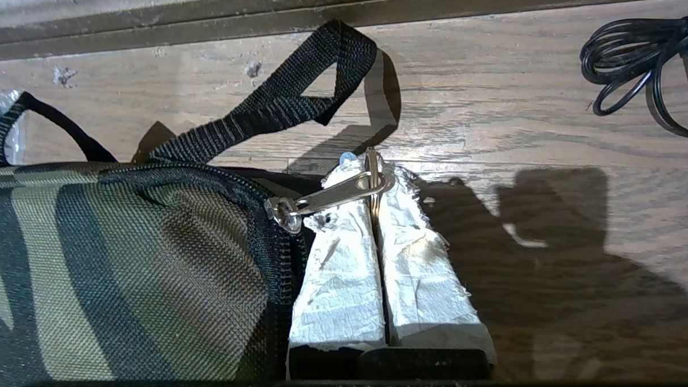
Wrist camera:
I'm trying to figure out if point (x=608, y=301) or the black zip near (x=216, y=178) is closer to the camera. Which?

The black zip near (x=216, y=178)

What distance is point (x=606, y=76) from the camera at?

23.0 cm

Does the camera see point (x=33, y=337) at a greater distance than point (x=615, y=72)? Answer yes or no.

No

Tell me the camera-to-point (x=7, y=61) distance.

42.0 cm

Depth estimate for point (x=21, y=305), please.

13.0 cm

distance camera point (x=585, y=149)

23.8 cm

